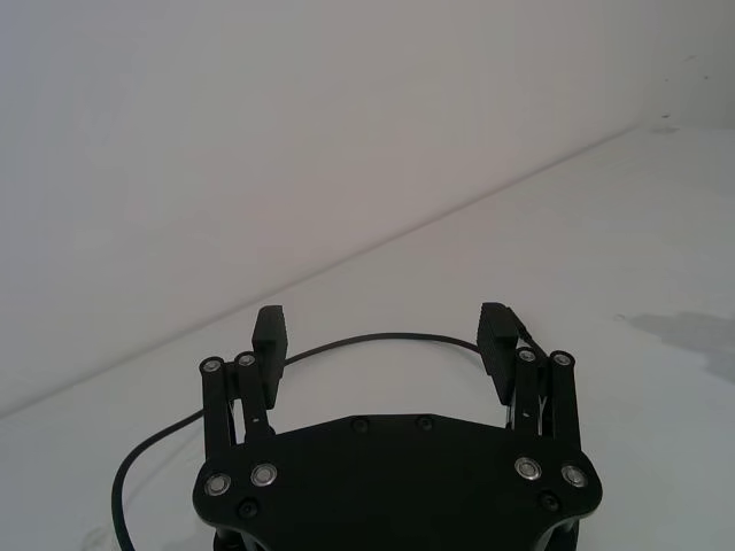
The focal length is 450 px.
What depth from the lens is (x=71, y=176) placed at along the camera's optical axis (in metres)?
0.341

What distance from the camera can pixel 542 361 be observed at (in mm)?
145

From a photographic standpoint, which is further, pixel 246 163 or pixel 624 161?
pixel 624 161

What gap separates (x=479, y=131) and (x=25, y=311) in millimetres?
505

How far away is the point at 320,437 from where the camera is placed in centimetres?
10.9

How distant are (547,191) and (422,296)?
28.4cm

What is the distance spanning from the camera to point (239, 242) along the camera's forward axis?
43.8 centimetres

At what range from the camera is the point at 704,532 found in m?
0.209

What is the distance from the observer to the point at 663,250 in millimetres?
421

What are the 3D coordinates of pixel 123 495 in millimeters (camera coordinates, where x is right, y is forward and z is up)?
(-164, 303, -147)

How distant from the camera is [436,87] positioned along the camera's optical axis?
501mm

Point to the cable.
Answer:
[379,338]

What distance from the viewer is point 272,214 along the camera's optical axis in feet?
1.466

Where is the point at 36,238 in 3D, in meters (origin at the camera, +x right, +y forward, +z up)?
(-0.253, 0.342, 0.030)

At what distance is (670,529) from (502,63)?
0.501 meters

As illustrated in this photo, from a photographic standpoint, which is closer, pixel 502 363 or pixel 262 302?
pixel 502 363

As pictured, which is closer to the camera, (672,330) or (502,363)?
(502,363)

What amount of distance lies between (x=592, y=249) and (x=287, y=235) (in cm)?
30.6
